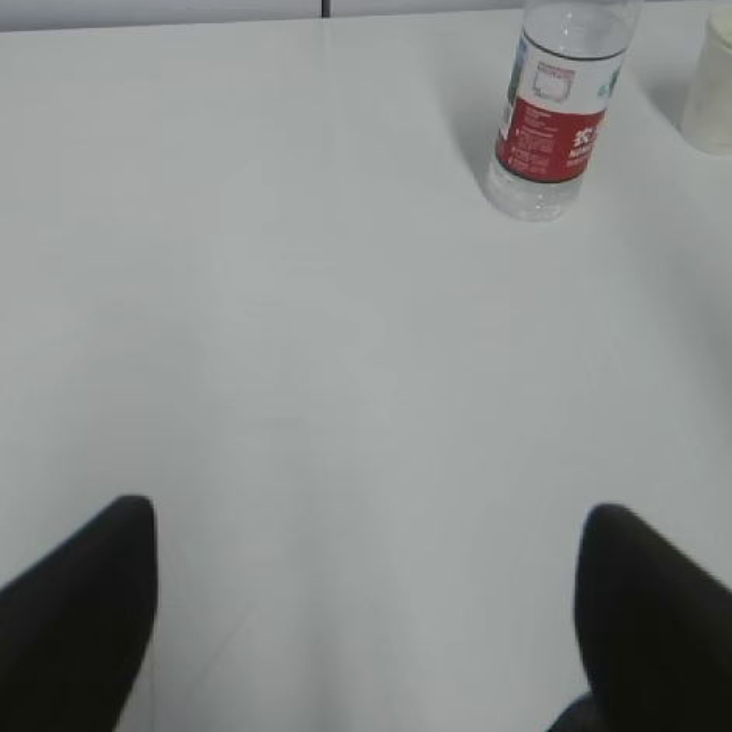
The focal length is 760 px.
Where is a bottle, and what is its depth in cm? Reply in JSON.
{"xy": [575, 33], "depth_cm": 41.8}
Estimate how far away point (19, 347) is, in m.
0.418
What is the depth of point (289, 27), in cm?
65.8
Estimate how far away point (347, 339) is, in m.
0.434
